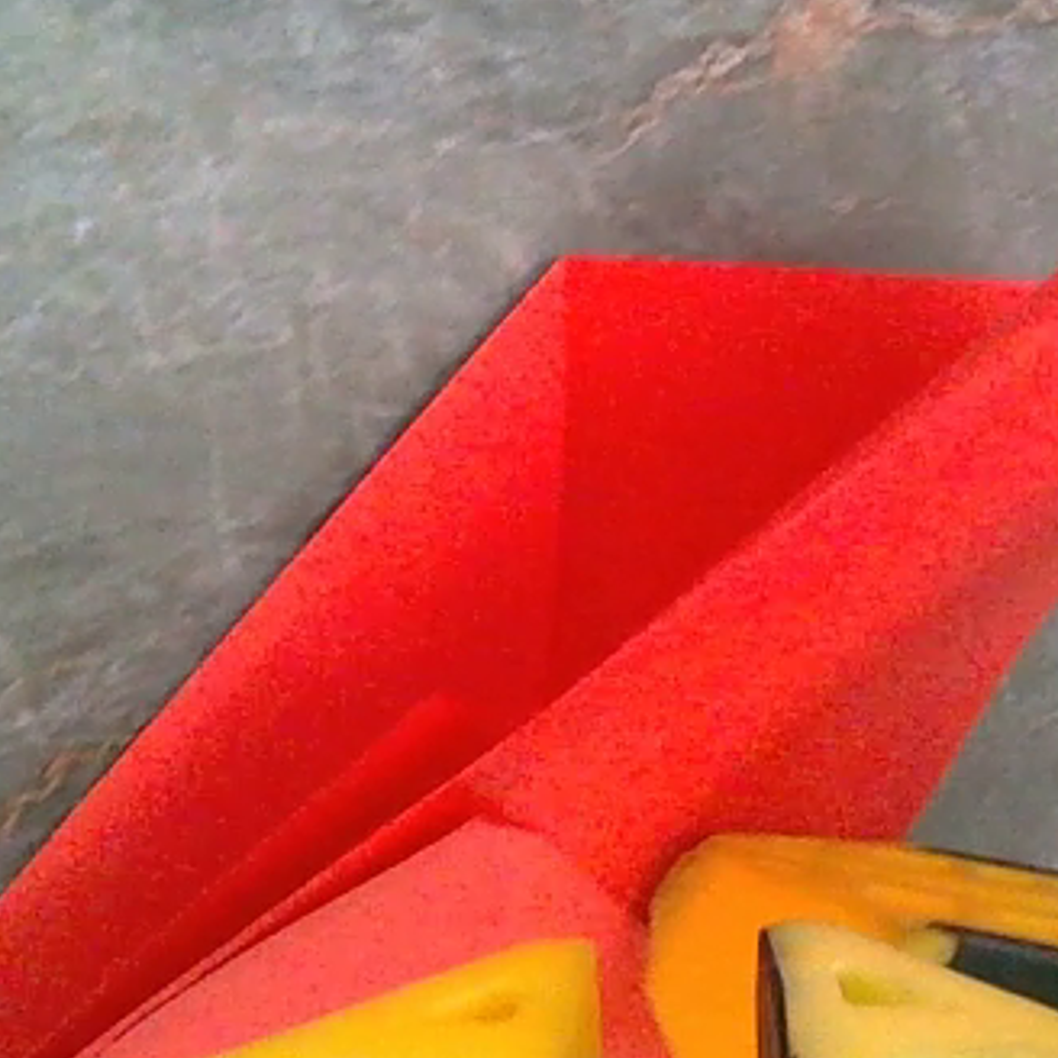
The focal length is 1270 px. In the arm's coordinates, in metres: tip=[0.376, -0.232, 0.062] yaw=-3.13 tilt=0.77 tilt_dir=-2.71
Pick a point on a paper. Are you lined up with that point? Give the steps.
Paper: pixel (746, 488)
Going straight down, the gripper lands at: (397, 823)
Offset right in the image ≈ 0.046 m
Offset up in the image ≈ 0.028 m
Image right, in the arm's axes = (cos(yaw), sin(yaw)) = (cos(-3.13), sin(-3.13)) = (-1.000, -0.012)
Image up, in the arm's axes = (-sin(yaw), cos(yaw)) = (0.012, -1.000)
Move = offset right · image right + offset up · image up = 0.046 · (-1.000, -0.012) + 0.028 · (0.012, -1.000) = (-0.046, -0.029) m
Target = tip + move = (0.376, -0.232) + (-0.046, -0.029) = (0.330, -0.261) m
Distance to move = √((-0.046)² + (-0.029)²) = 0.054 m
Lined up (within 0.02 m)? 0.054 ≥ 0.02, so no
